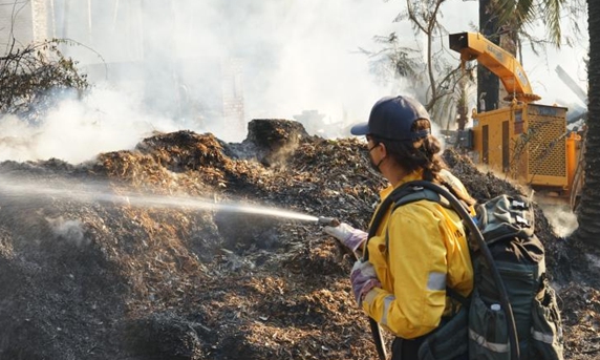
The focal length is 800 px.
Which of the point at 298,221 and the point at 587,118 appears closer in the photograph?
the point at 298,221

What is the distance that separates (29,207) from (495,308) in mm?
4569

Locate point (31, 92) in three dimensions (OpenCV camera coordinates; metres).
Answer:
(-2.98, -0.97, 9.03)

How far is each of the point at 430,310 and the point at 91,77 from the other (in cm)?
2799

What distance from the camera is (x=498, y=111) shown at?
1309 centimetres

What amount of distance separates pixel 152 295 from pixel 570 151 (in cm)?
983

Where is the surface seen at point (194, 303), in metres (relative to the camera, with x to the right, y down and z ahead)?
(-0.81, 0.96, 6.18)

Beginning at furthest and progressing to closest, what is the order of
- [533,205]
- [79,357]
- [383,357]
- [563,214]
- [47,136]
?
[563,214] → [533,205] → [47,136] → [79,357] → [383,357]

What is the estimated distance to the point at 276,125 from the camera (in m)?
9.13

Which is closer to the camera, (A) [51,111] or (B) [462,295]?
(B) [462,295]

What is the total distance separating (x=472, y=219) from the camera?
286 cm

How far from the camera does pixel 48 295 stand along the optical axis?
586 cm

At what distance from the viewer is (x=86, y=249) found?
246 inches

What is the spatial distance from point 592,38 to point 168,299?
21.9 feet

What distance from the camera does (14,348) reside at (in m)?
5.48

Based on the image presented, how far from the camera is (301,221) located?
7.59m

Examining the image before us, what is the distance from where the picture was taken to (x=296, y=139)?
917cm

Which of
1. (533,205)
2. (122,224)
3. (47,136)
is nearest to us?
(122,224)

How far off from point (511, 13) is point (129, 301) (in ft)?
26.4

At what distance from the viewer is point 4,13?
107 ft

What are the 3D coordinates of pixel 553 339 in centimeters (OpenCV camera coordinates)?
(93, 58, 287)

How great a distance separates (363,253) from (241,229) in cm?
443
